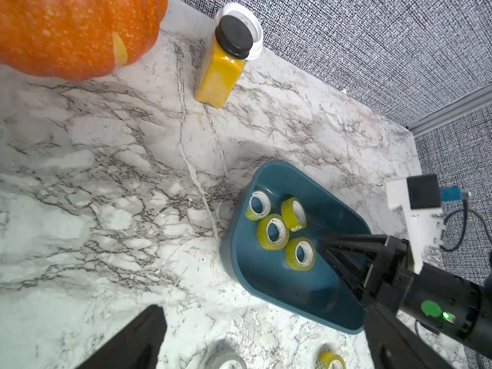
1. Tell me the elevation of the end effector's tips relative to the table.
179 millimetres
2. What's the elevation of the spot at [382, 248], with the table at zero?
139 millimetres
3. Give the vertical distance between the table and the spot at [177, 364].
0 millimetres
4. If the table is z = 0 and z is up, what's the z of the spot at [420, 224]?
181 millimetres
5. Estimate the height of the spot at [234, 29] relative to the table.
103 millimetres
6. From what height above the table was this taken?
268 millimetres
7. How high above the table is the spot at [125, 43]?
74 millimetres
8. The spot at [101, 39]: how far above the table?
82 millimetres
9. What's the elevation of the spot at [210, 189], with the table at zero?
0 millimetres
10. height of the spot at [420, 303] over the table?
161 millimetres
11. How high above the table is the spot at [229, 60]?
83 millimetres
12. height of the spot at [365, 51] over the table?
76 millimetres
